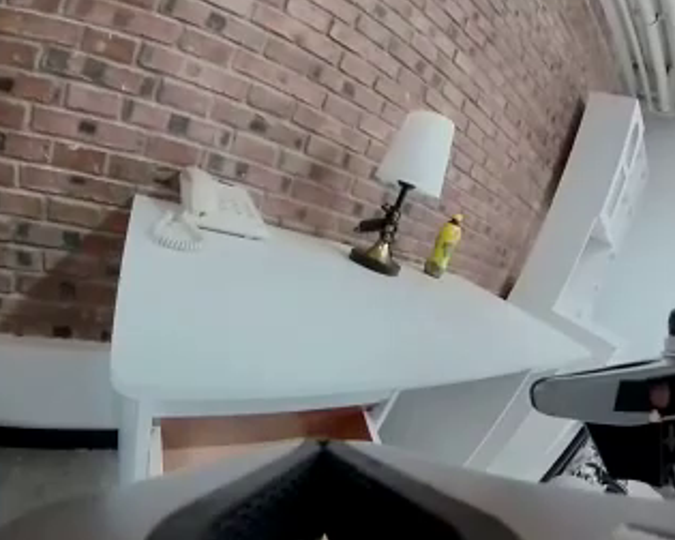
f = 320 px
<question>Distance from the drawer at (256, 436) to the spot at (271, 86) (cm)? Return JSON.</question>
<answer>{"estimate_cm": 72.9}</answer>
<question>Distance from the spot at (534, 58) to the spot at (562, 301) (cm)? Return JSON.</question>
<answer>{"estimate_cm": 128.7}</answer>
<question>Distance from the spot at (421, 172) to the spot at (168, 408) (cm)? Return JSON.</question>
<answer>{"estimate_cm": 64.5}</answer>
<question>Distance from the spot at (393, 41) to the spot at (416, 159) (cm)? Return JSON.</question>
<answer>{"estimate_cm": 42.6}</answer>
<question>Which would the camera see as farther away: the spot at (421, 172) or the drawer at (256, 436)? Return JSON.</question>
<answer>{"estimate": "spot at (421, 172)"}</answer>
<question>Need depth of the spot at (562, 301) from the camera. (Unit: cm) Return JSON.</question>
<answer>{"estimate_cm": 166.4}</answer>
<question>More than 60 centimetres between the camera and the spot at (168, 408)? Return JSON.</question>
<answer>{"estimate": false}</answer>
